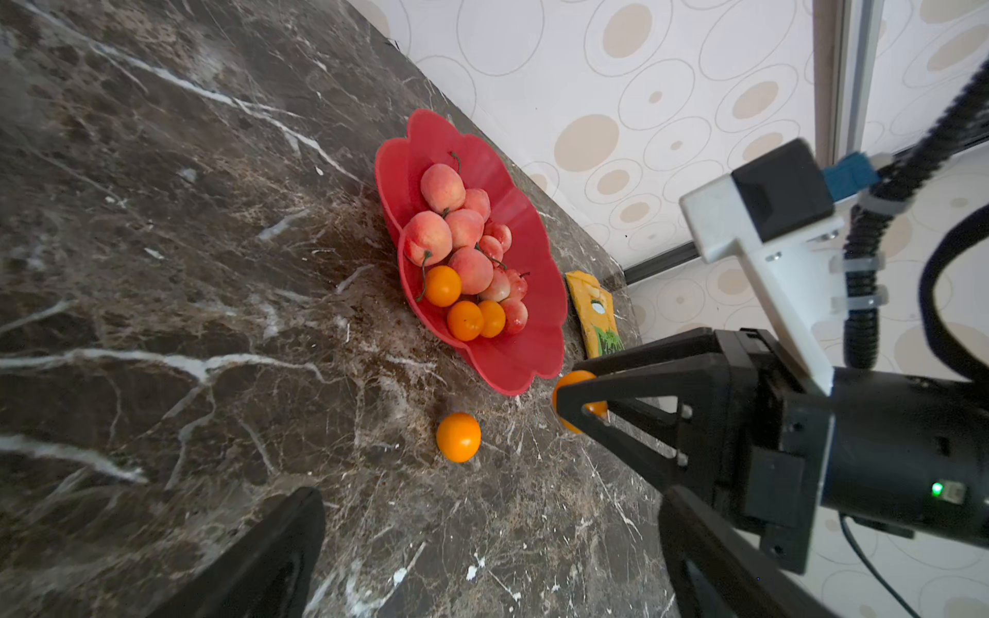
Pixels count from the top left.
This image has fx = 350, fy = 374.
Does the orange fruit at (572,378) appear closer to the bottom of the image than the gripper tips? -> No.
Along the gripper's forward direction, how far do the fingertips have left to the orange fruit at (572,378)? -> About 0.097 m, forward only.
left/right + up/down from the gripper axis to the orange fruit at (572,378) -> It's 0.047 m to the right and 0.035 m down.
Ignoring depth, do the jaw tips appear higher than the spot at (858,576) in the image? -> Yes.
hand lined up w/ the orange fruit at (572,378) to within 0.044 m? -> No.
